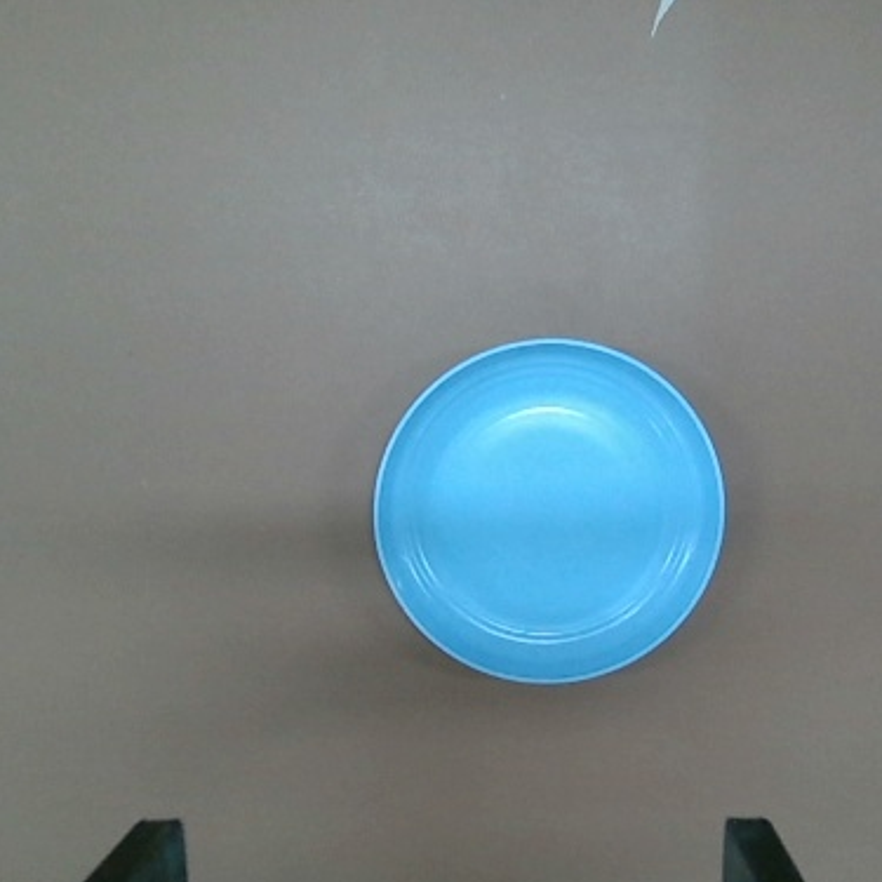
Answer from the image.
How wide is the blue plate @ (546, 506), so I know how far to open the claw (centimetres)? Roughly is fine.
20 centimeters

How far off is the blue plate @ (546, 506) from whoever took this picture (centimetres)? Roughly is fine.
53 centimeters

